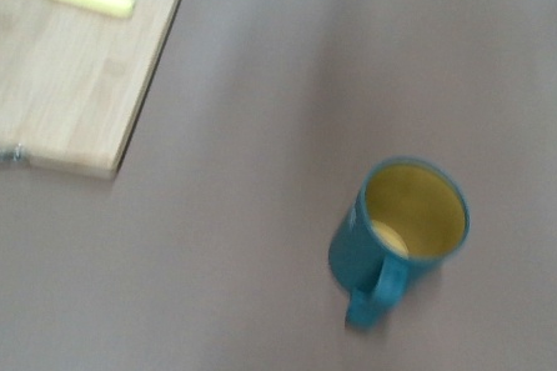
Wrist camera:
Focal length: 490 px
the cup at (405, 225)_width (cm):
7
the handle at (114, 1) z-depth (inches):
17
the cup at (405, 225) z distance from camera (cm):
41
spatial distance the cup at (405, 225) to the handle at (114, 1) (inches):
13
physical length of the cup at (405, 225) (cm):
12
